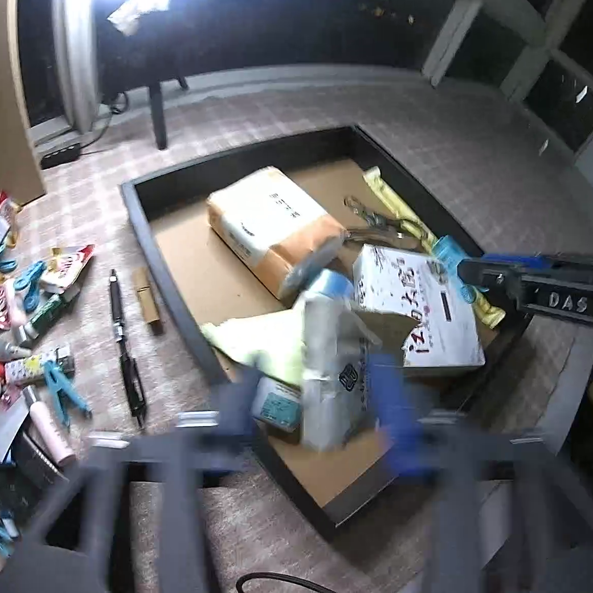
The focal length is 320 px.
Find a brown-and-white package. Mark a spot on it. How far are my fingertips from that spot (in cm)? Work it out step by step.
Where the fingertips would meet: pixel (320, 355), depth: about 13.1 cm
Brown-and-white package: pixel (264, 215), depth: about 27.5 cm
Ahead = object depth - fingertip depth = 27.5 - 13.1 = 14.4 cm
Right of the fingertips: about -5.0 cm
Down from the fingertips: about -8.7 cm
Distance = sqrt(ahead^2 + right^2 + down^2) = sqrt(14.4^2 + (-5.0)^2 + (-8.7)^2) = 17.6 cm
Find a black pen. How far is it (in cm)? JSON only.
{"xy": [134, 388], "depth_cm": 20.8}
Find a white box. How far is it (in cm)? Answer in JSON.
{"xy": [392, 280], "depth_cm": 28.8}
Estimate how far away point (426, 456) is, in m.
0.06
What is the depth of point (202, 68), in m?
0.42
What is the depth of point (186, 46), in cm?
37.1
